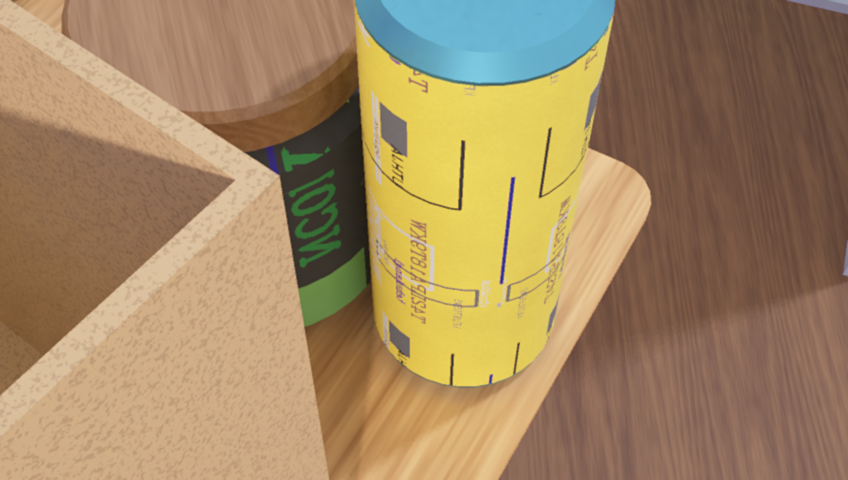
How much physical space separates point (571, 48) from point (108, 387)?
0.378 ft

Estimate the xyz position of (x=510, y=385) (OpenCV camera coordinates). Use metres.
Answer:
(0.025, 0.041, 0.326)

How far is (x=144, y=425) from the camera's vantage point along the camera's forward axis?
16.0 centimetres

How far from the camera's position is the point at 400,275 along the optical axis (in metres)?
0.286

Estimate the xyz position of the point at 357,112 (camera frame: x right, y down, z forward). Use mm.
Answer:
(-16, -31, 279)

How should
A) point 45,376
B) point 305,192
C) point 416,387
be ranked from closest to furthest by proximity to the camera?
point 45,376 → point 305,192 → point 416,387

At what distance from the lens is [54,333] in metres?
0.297

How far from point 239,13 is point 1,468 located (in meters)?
0.159

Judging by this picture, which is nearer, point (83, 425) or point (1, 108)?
point (83, 425)

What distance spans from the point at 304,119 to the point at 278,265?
10.2cm

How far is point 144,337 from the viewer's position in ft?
0.484

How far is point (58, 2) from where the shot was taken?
413mm

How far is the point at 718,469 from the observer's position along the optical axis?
1.109 metres

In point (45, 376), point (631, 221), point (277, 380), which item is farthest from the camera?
point (631, 221)

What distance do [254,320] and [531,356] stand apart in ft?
0.530

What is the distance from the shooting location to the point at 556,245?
0.280 meters

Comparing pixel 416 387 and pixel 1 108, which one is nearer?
pixel 1 108

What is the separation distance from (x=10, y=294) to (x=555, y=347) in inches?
5.95

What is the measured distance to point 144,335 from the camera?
0.483ft

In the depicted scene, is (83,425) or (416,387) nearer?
(83,425)

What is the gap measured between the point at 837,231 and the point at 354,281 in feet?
3.461

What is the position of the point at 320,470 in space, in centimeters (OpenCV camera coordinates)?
(-2.1, 4.7, 23.3)

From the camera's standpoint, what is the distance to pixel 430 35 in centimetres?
21.9
